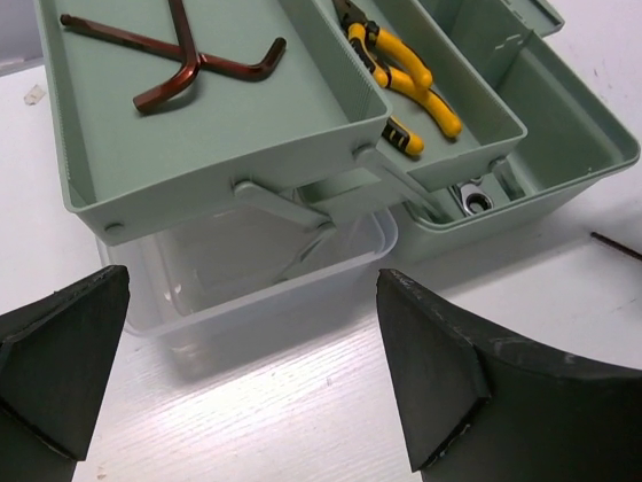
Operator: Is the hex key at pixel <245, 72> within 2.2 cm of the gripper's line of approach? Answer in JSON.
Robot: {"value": false}
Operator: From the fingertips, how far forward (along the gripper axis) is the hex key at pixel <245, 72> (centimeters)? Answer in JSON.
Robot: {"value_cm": 18.2}
